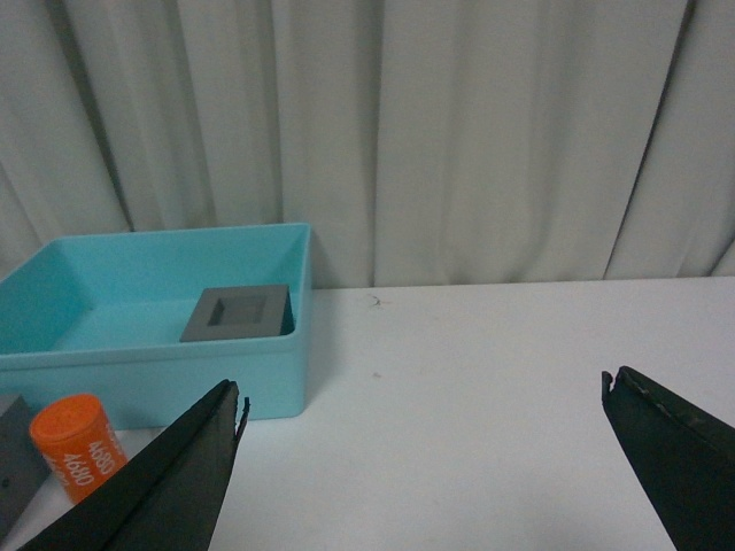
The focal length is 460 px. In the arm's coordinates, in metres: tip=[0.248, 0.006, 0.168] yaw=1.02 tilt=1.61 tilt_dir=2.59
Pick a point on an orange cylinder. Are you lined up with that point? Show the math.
Orange cylinder: pixel (75, 439)
Spot straight below the gripper: below the picture
Offset right in the picture ≈ -0.220 m
Offset up in the picture ≈ 0.150 m
Picture right, in the arm's axes = (cos(yaw), sin(yaw)) = (cos(1.02), sin(1.02)) = (0.523, 0.852)
Picture up, in the arm's axes = (-sin(yaw), cos(yaw)) = (-0.852, 0.523)
Move = offset right · picture right + offset up · picture up = -0.220 · (0.523, 0.852) + 0.150 · (-0.852, 0.523) = (-0.243, -0.109) m
New position = tip + move = (0.248, 0.006) + (-0.243, -0.109) = (0.005, -0.103) m
Length of the move = √((-0.243)² + (-0.109)²) = 0.266 m
Lined up (within 0.02 m)? 0.266 ≥ 0.02, so no
